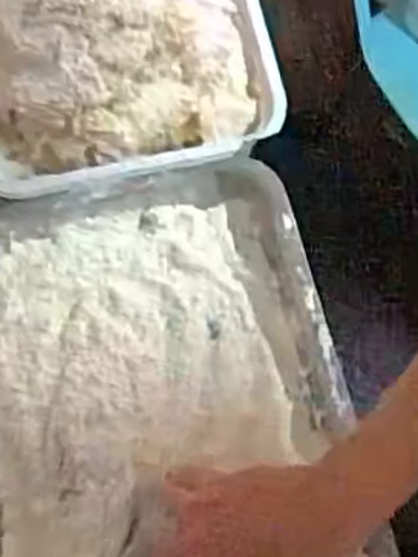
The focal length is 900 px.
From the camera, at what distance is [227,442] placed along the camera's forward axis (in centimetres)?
61.9

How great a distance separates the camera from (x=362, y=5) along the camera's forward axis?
3.651 ft

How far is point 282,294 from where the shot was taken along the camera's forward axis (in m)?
0.643

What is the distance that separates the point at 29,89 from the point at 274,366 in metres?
0.255

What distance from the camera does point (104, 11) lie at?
22.55 inches

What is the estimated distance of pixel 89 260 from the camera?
2.180 ft

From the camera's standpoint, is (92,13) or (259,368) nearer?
(92,13)

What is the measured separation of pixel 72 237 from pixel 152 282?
0.066 m

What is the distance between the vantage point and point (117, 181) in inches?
25.30

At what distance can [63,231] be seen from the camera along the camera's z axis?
0.664m

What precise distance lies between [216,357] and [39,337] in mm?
124

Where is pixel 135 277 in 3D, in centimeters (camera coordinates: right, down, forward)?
(-5.3, -0.1, 66.5)

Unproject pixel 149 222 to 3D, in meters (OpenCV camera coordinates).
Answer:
(-0.044, -0.042, 0.675)

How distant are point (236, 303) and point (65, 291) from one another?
12.3 centimetres

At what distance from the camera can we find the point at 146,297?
2.171 ft

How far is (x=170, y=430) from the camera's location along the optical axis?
62.2 cm

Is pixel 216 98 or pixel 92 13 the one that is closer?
pixel 92 13

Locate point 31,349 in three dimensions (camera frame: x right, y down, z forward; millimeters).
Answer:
(-122, 48, 637)

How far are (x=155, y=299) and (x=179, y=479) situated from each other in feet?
0.480

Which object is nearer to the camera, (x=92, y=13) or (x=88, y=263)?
(x=92, y=13)

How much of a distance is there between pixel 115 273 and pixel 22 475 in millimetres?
152
